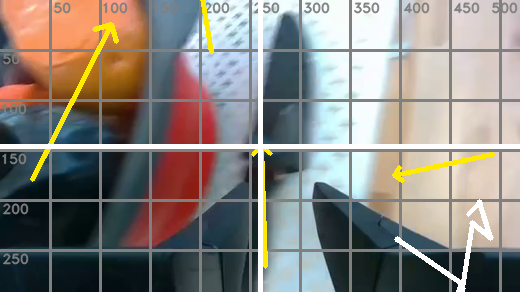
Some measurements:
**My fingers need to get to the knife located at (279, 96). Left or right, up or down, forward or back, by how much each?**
Left 1 mm, up 33 mm, forward 44 mm

